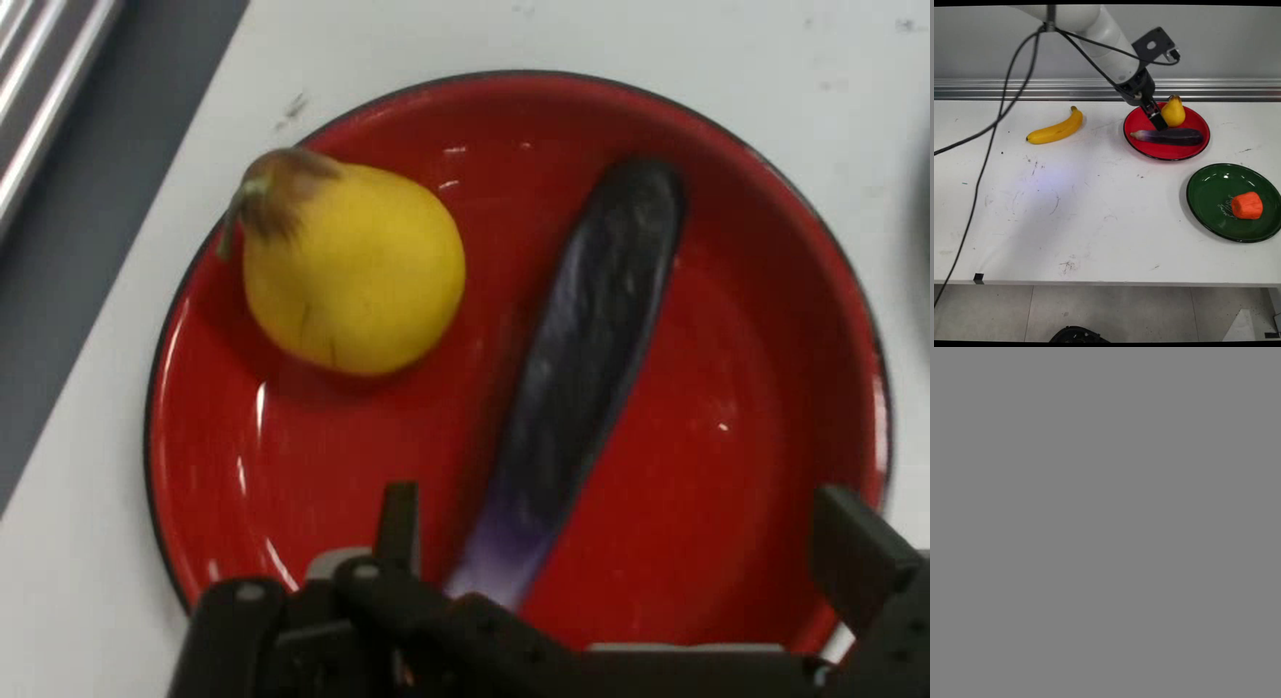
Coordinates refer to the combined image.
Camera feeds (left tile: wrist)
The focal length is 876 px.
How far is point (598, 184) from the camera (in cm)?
32.7
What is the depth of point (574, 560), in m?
0.304
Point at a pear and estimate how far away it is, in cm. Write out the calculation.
Location: (349, 269)
Opposite edges: (222, 236), (460, 297)
Apparent size = sqrt((460 - 222)^2 + (297 - 236)^2) = 246 px
Real size: about 8.4 cm
Depth = focal length * real size / apparent size = 876 * 8.4 / 246 = 29.9 cm
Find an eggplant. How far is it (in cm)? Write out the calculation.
Location: (583, 379)
Opposite edges: (525, 367), (626, 401)
Apparent size = sqrt((626 - 525)^2 + (401 - 367)^2) = 107 px
Real size: about 3.6 cm
Depth = focal length * real size / apparent size = 876 * 3.6 / 107 = 29.5 cm
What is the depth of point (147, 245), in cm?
36.3
